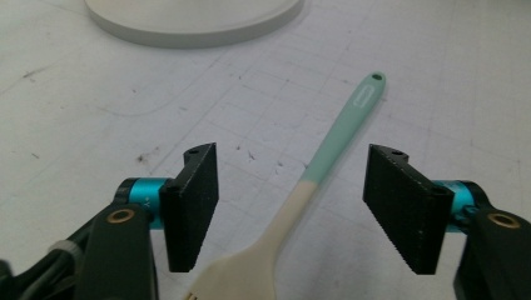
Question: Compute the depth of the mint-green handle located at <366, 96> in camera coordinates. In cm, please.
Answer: Looks like 18.0 cm.

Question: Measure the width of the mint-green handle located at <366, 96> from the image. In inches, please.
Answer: Somewhere near 0.5 in.

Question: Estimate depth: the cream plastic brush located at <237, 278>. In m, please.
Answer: Estimated at 0.107 m.

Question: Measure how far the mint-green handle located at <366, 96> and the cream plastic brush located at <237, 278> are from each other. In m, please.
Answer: My estimate is 0.137 m.

